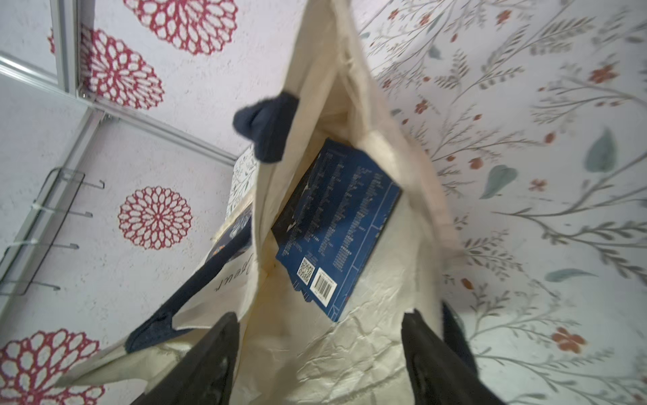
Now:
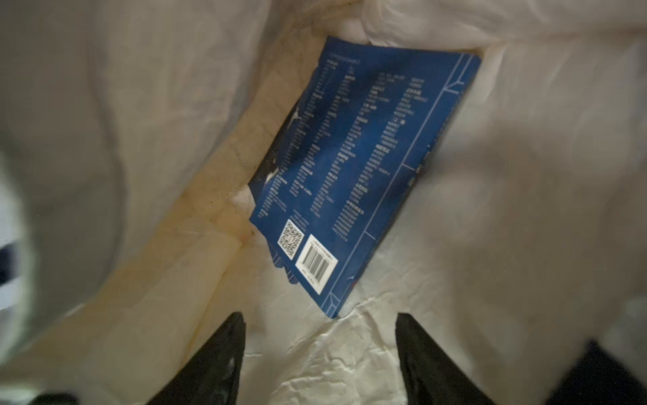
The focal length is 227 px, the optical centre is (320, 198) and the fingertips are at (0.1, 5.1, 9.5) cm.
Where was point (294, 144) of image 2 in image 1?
[306, 206]
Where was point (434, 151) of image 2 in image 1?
[388, 218]
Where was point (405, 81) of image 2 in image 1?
[372, 174]
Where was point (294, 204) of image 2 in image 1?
[307, 247]
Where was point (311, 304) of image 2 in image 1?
[321, 314]
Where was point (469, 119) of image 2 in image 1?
[405, 202]
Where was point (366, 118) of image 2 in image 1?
[350, 194]
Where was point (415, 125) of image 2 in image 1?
[378, 202]
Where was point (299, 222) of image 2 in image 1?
[311, 259]
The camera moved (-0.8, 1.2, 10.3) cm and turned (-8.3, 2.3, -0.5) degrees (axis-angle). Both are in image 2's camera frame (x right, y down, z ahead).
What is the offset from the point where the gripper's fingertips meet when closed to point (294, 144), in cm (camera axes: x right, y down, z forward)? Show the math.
Same point in image 1: (306, 206)
Lens distortion: small, but non-square pixels can throw off triangulation
Depth ~ 21.6 cm
Right of the camera ~ -2.5 cm
Down from the camera ~ -4.8 cm
Offset = (right, down, depth) - fingertips = (-2.5, -4.8, 21.6) - (0.1, 5.1, 9.5) = (-2.6, -9.9, 12.1) cm
Would the fingertips close on that exact spot? no
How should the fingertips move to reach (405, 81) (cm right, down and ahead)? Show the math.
Same point in image 1: (372, 174)
Lens distortion: small, but non-square pixels can throw off triangulation
Depth ~ 15.5 cm
Right of the camera ~ 5.8 cm
Down from the camera ~ -7.4 cm
Offset = (right, down, depth) - fingertips = (5.8, -7.4, 15.5) - (0.1, 5.1, 9.5) = (5.7, -12.5, 6.0) cm
Would the fingertips close on that exact spot? no
